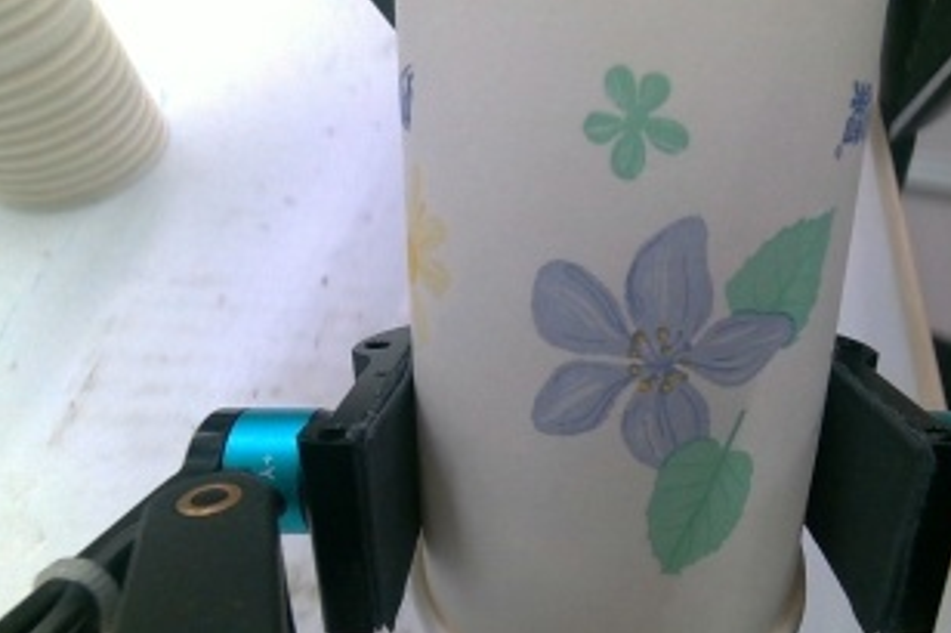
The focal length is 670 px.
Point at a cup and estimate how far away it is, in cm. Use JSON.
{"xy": [615, 226], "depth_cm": 6.6}
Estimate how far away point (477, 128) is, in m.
0.067
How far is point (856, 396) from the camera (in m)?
0.086
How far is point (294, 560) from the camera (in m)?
0.181
